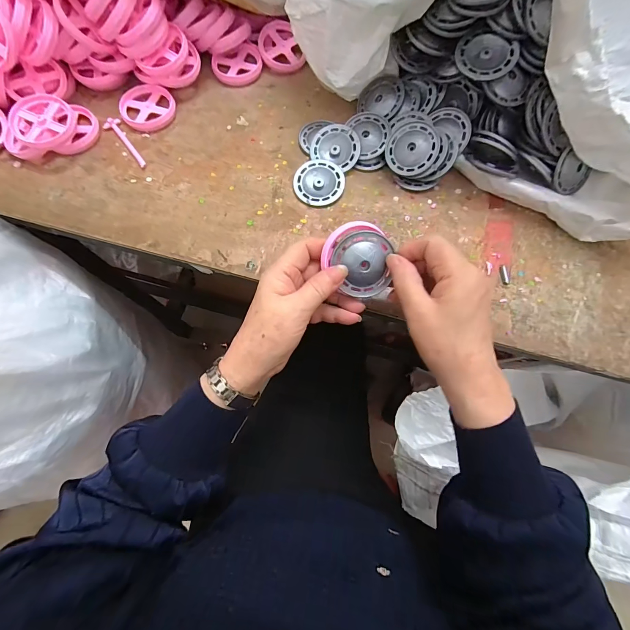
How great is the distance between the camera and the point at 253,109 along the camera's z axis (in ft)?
1.36

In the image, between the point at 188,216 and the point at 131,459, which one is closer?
the point at 131,459

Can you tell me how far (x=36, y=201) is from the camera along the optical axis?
367 millimetres

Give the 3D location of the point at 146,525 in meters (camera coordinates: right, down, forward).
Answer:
(-0.134, 0.168, 0.258)

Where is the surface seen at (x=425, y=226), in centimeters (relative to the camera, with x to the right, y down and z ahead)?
(12.5, -9.9, 36.5)

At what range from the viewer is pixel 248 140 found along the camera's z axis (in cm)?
40.0

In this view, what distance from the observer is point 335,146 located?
38.2 cm

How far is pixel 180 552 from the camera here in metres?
0.25

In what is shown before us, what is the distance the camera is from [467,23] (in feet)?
1.04

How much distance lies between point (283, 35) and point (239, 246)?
0.31 metres

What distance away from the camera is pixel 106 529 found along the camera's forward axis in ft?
0.79

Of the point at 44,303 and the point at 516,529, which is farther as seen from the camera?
the point at 44,303

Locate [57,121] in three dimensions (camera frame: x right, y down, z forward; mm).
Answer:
(-300, -225, 377)

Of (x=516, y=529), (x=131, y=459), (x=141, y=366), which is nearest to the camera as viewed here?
(x=516, y=529)

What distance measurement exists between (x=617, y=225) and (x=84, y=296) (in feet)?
2.03

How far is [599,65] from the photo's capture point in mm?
271

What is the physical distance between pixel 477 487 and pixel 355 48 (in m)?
0.44

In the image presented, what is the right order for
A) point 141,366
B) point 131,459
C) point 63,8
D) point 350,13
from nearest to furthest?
point 131,459 < point 350,13 < point 63,8 < point 141,366

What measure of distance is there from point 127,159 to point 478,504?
501 mm

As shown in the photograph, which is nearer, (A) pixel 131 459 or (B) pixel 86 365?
(A) pixel 131 459

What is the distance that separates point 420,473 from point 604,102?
0.41m

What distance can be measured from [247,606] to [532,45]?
0.54 metres

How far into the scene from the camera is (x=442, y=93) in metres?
0.37
